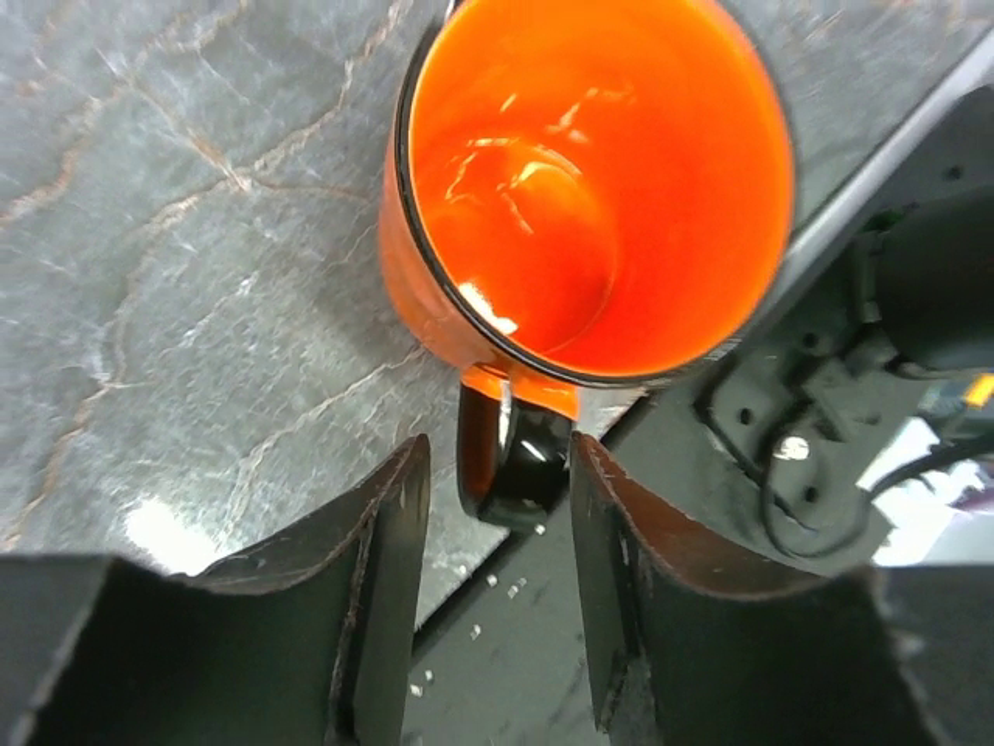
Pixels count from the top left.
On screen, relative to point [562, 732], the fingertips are higher.
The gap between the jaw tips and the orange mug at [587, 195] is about 9 cm.
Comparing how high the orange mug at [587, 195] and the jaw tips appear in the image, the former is higher.
